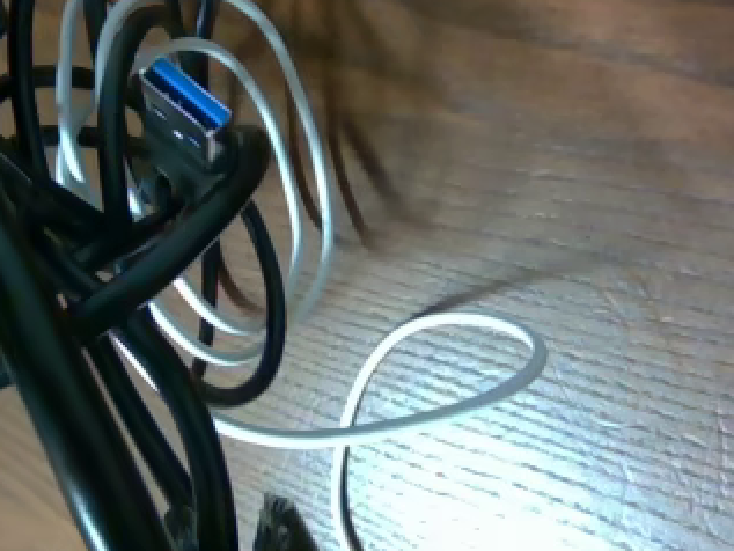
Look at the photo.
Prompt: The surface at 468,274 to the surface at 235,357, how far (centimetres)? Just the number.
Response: 7.5

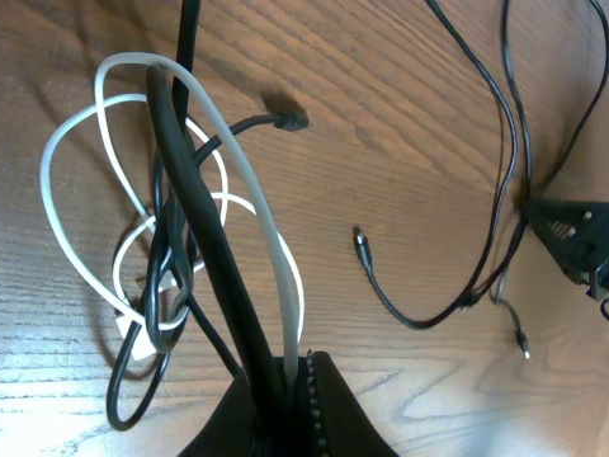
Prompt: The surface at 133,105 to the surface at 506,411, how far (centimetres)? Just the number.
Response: 57.9

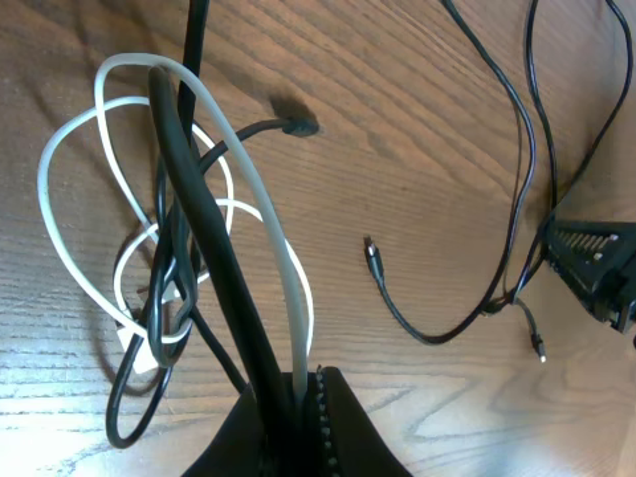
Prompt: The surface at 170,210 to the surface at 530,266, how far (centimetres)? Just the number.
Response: 39.4

